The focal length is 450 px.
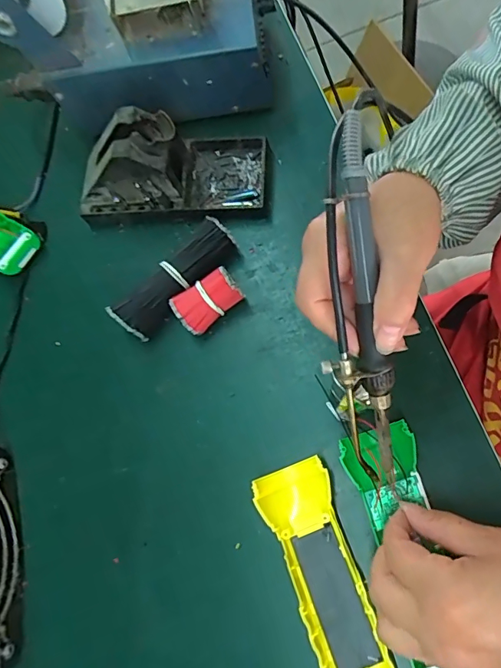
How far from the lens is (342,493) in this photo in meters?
0.318

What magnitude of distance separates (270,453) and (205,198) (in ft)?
0.758

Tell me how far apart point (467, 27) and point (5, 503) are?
6.707 ft

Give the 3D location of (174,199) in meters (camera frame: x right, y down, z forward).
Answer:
(-0.057, -0.112, 0.410)

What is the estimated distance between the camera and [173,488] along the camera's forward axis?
349 millimetres

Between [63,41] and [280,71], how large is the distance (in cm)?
18.9

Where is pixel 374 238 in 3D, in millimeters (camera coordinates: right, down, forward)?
(67, -49, 230)

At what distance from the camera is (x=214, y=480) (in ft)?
1.124

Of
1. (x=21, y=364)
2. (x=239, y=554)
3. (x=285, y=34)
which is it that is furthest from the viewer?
(x=285, y=34)

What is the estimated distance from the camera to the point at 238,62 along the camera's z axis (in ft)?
1.281

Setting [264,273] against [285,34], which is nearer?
[264,273]

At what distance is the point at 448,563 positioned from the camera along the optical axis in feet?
0.681

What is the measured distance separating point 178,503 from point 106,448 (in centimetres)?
7.2

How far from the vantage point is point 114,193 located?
0.406m

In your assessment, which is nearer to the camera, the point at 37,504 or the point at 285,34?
the point at 37,504

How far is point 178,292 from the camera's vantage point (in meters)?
0.377

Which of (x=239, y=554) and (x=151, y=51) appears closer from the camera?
(x=239, y=554)

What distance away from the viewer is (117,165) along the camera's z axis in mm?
379

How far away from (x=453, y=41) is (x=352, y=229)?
1891 millimetres

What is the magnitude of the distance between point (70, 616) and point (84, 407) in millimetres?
145

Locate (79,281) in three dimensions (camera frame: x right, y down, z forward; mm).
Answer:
(-137, -43, 430)

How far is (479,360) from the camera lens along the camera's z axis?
41.7 cm

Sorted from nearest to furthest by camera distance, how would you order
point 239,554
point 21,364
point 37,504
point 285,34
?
1. point 239,554
2. point 37,504
3. point 21,364
4. point 285,34
